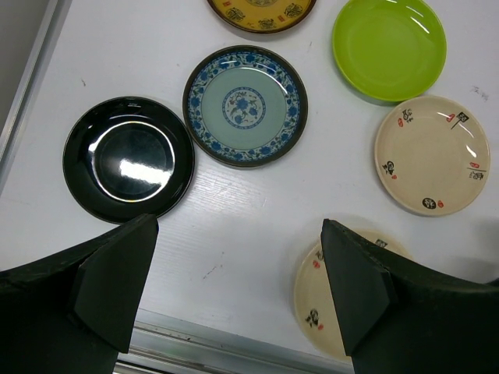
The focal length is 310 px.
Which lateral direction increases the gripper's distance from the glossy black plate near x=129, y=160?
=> right
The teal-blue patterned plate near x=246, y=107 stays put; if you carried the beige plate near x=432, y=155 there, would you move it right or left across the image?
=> left
